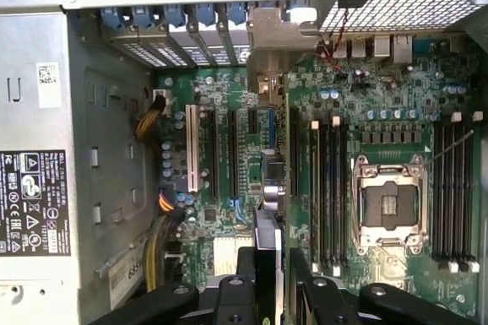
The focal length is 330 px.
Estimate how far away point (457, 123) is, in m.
0.325
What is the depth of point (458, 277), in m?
0.338
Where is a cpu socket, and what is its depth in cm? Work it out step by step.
Pixel: (390, 192)
Edges: (389, 165), (391, 245)
Size in pixels = √((391 − 389)² + (245 − 165)²) = 80 px
True size ≈ 8.2 cm
Depth = focal length × true size ÷ size in pixels = 330 × 8.2 ÷ 80 = 33.8 cm
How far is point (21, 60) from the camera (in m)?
0.193
